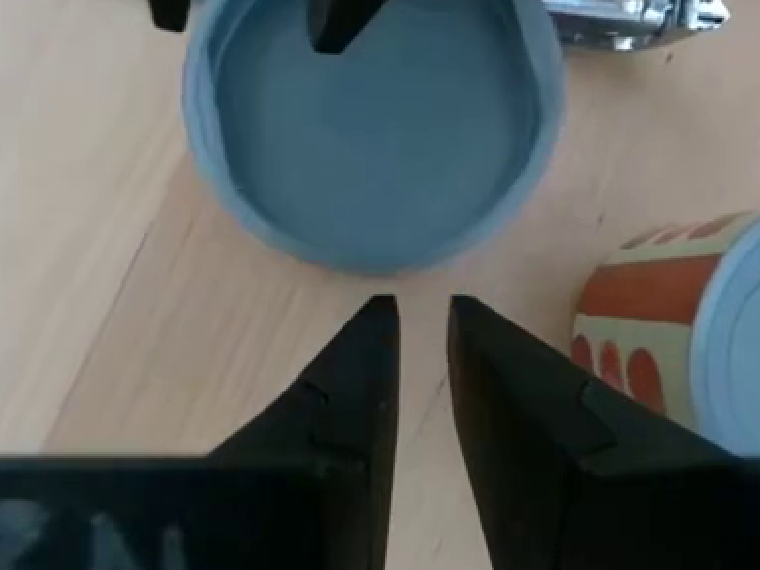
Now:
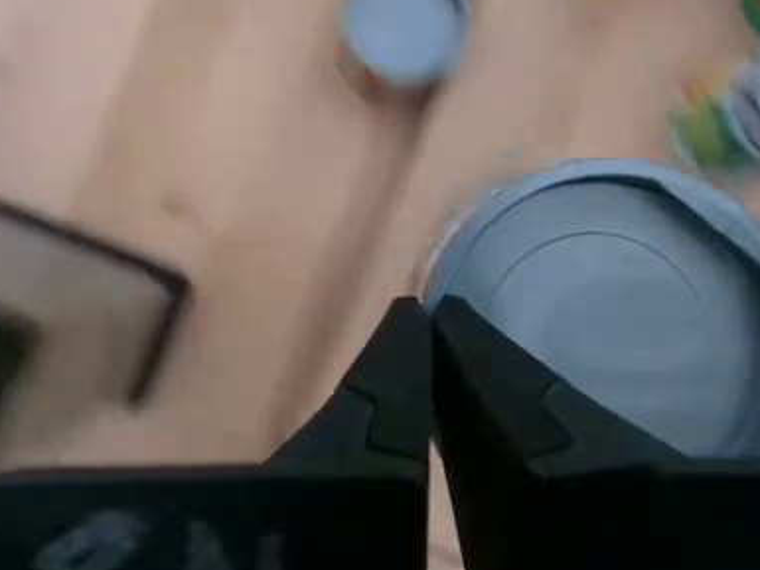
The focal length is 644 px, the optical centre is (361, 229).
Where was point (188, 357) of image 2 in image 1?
out of view
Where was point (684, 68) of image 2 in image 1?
out of view
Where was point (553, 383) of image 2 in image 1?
on the gripper
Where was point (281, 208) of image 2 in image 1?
out of view
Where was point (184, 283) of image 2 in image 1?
out of view
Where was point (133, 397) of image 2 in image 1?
out of view
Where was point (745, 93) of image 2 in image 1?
out of view
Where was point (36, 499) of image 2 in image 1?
on the gripper
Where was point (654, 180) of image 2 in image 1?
moved
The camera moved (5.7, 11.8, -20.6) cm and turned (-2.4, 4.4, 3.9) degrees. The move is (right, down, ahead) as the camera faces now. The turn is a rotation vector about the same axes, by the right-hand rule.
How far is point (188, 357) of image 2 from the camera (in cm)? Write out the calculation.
Same point in image 1: out of view, so can't triangulate
Depth by eye ~ 35.1 cm
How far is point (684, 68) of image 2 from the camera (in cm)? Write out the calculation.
Same point in image 1: out of view, so can't triangulate
Depth by eye ~ 34.4 cm
